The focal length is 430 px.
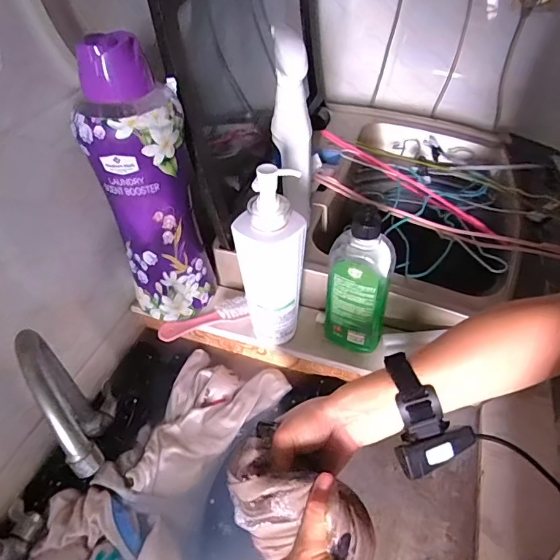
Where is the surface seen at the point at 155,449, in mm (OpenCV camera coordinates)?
(-155, 210, 548)

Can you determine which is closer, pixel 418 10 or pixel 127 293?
pixel 127 293

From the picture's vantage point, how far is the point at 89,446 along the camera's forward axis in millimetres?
356

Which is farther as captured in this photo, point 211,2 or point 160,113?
point 211,2

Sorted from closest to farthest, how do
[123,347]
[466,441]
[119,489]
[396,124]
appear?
[466,441] → [119,489] → [123,347] → [396,124]

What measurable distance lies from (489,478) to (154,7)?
23.18 inches

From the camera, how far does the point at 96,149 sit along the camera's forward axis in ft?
1.41

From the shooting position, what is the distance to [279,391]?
2.010 ft

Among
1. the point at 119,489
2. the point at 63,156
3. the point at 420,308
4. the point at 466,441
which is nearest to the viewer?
the point at 466,441

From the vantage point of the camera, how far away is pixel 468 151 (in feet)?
2.90

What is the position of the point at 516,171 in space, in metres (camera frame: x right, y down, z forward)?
(0.436, -0.200, 0.786)

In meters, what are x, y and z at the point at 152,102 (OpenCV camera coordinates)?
(-0.131, -0.182, 0.441)

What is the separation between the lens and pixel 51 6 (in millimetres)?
404

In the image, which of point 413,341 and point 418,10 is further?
point 418,10

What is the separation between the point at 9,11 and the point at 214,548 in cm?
56.7

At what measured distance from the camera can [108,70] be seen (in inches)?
16.01

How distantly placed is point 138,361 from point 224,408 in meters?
0.15

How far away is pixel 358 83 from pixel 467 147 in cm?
33.5

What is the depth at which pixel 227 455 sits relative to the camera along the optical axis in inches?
21.93

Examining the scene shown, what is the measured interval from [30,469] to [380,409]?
40.2cm

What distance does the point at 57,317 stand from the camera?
0.52 meters

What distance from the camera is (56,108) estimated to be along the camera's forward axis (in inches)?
17.43

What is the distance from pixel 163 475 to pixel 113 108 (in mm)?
424
